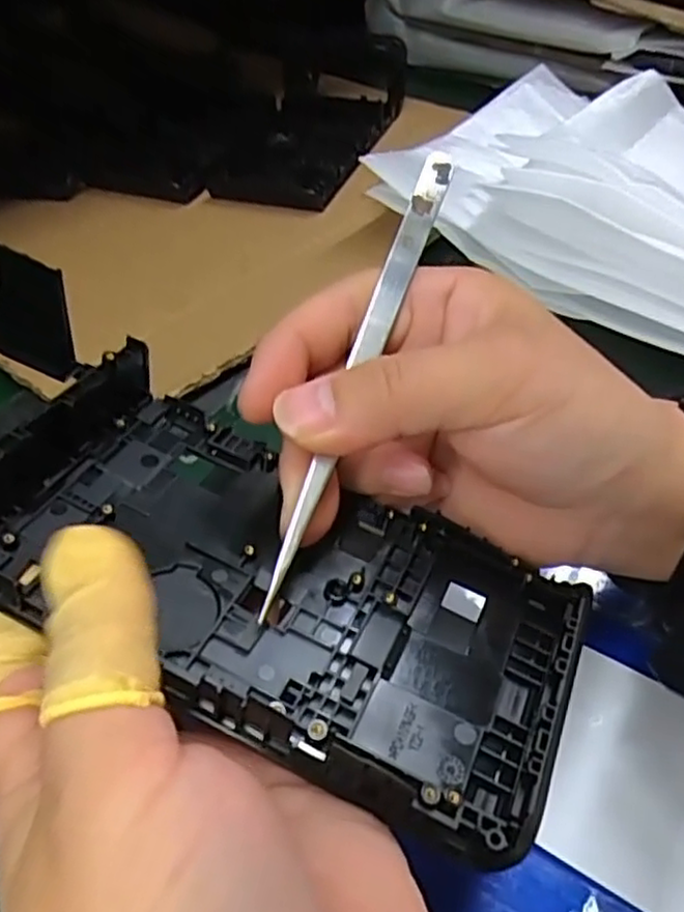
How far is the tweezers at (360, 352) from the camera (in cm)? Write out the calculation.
Opposite edges: (443, 153), (256, 622)
Actual size parallel to the image plane ≈ 13.0 cm
Apparent size = sqrt((443 - 256)^2 + (622 - 153)^2) = 505 px
Focal length ≈ 710 px
Depth = focal length * actual size / apparent size = 710 * 13.0 / 505 = 18.3 cm
